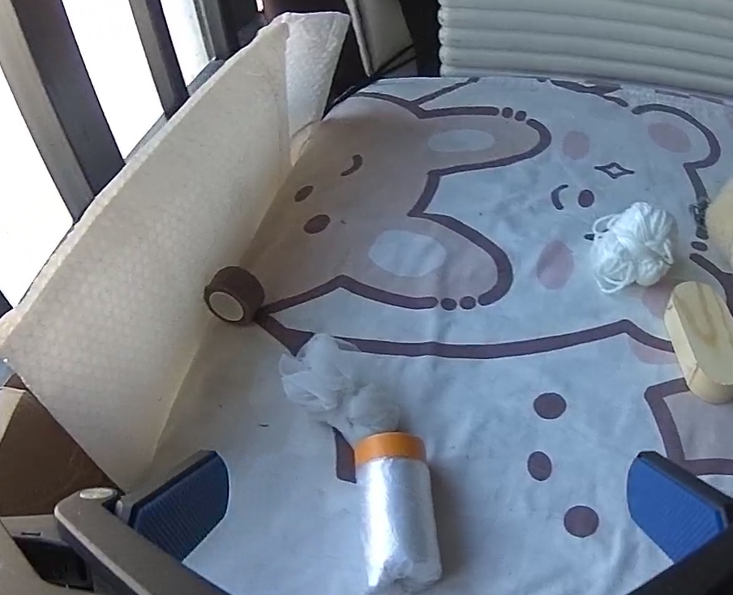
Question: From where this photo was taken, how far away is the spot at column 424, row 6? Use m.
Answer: 0.642 m

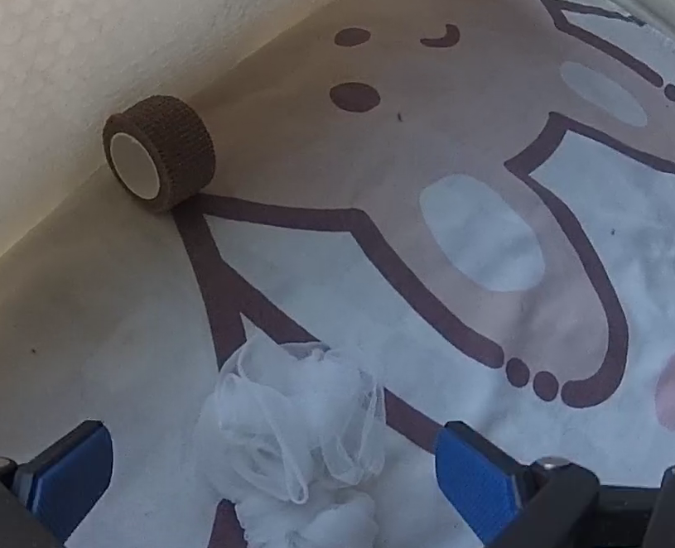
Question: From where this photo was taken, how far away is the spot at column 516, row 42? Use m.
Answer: 0.364 m

